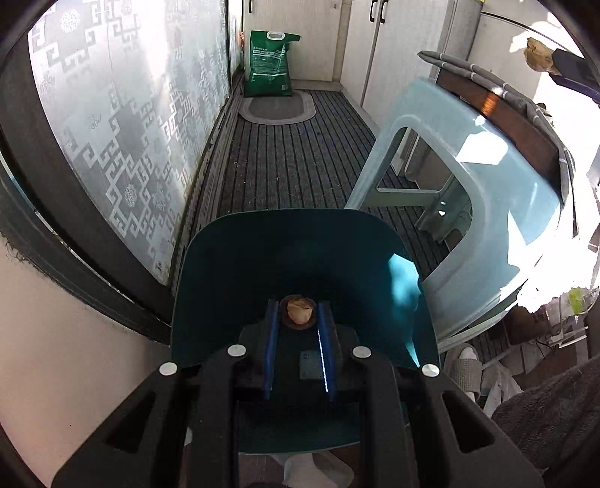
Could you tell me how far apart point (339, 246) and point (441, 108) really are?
204 mm
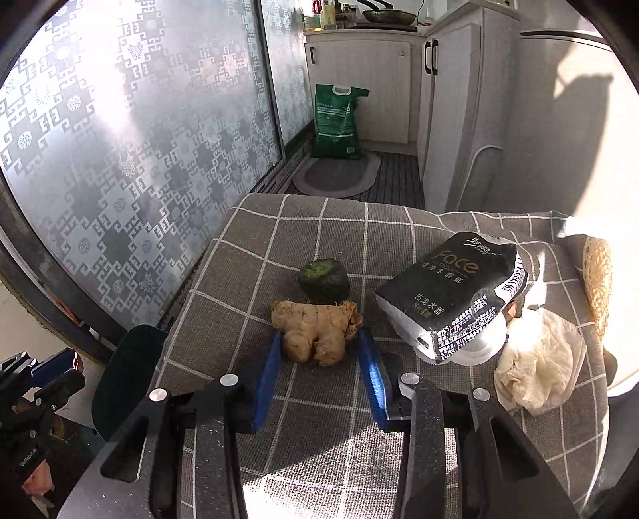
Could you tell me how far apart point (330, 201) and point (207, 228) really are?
555 mm
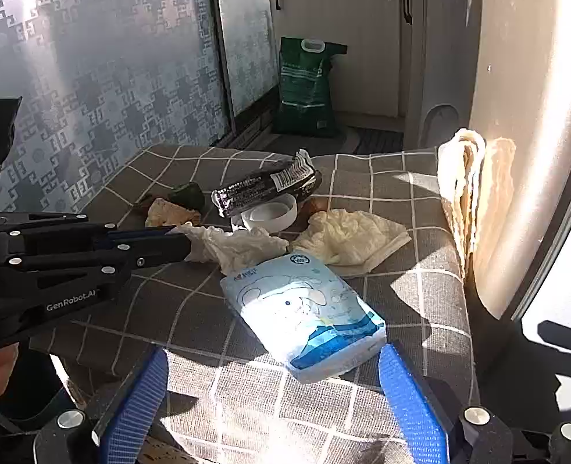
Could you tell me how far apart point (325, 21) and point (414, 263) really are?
1367 mm
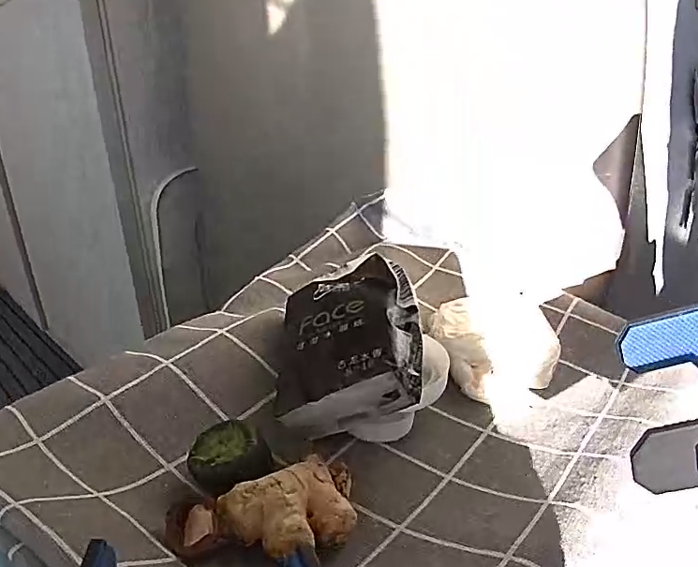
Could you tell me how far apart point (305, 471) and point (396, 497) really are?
38 mm
